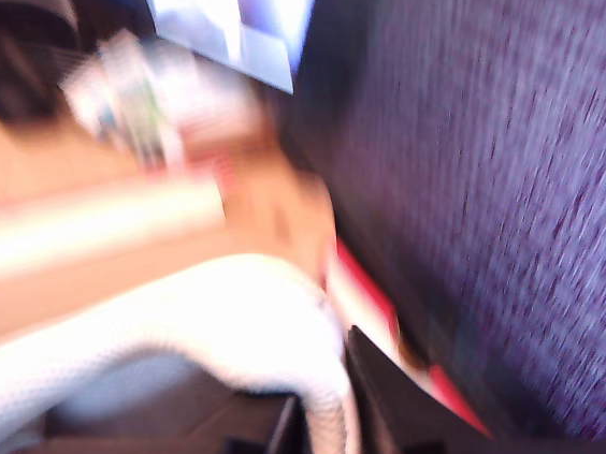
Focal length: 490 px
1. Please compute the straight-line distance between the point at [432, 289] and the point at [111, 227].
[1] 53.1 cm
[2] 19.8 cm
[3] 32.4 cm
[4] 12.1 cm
[3]
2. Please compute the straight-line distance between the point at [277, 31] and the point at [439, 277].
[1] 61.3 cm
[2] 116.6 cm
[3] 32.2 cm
[3]
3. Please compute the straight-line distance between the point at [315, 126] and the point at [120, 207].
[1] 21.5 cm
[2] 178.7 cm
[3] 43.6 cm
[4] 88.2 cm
[1]
